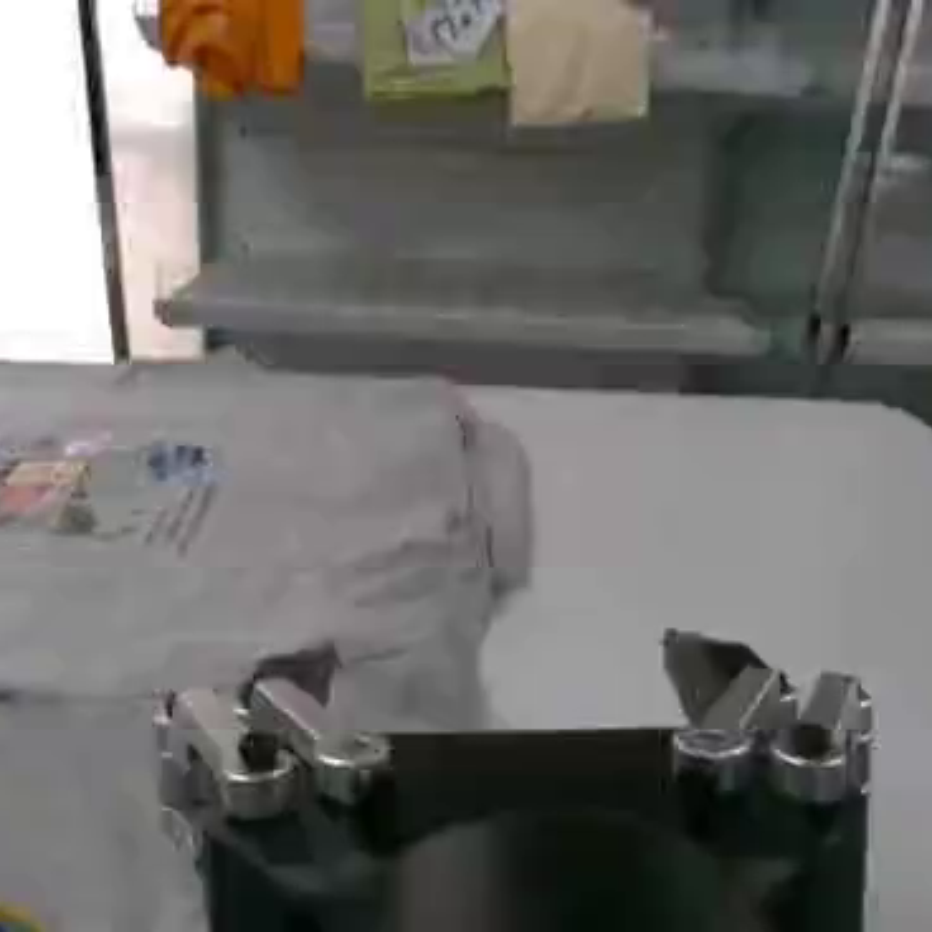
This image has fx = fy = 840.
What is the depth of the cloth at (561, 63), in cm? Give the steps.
Real size ≈ 18.2 cm
Opposite edges: (510, 63), (647, 63)
Size in the image = 647 - 510 = 137 px
Depth = focal length * real size / size in the image = 840 * 18.2 / 137 = 111.6 cm
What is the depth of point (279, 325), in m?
1.209
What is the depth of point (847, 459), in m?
0.601
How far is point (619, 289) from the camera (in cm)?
142.7
